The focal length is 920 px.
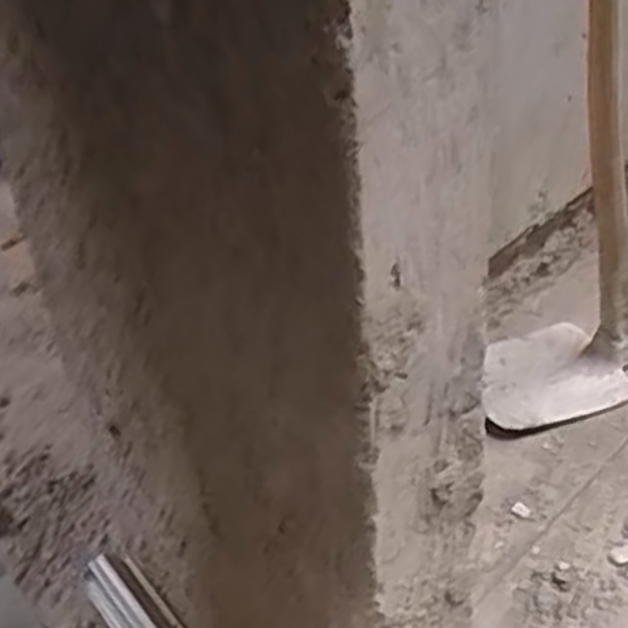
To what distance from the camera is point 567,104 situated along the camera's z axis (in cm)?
109.7

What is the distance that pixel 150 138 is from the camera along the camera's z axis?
21.84 inches

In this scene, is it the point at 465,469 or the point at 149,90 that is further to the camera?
the point at 465,469

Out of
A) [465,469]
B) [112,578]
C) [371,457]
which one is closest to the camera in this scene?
[371,457]

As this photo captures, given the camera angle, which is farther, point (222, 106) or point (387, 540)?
point (387, 540)

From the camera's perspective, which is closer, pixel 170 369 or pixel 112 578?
pixel 170 369

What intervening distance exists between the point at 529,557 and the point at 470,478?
42.6 cm

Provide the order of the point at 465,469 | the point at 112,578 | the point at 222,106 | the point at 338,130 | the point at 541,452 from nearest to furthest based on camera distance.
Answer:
the point at 338,130
the point at 222,106
the point at 465,469
the point at 112,578
the point at 541,452

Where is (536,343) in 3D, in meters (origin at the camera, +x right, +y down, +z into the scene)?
(0.317, 0.043, 1.287)

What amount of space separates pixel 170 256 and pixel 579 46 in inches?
25.08

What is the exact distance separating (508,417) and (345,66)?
83.3 cm

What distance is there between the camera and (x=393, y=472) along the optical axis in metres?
0.56

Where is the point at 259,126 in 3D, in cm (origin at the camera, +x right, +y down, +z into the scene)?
(-2.6, -9.3, 45.9)

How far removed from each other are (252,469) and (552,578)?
0.48 m

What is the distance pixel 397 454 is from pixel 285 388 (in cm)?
7.8

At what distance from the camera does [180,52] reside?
19.33 inches

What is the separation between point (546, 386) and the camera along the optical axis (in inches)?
47.28

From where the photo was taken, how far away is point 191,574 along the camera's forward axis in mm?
875

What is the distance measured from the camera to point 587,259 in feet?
4.74

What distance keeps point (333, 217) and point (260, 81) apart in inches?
2.85

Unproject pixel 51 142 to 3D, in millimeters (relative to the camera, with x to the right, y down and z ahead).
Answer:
(-186, -122, 680)

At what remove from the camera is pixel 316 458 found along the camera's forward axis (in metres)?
0.57

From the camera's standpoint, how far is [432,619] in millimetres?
682
